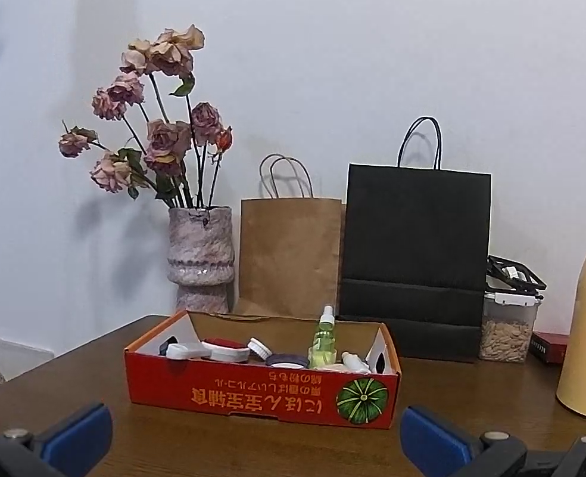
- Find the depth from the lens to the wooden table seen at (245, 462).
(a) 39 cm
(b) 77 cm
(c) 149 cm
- a
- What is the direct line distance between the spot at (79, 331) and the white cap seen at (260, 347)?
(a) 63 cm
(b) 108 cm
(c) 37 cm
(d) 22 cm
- a
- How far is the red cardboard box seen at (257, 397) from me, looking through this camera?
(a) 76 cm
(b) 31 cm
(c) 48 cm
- c
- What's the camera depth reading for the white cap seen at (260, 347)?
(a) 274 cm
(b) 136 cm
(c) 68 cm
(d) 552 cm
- c
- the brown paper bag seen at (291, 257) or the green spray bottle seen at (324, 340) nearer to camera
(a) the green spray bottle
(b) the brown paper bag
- a
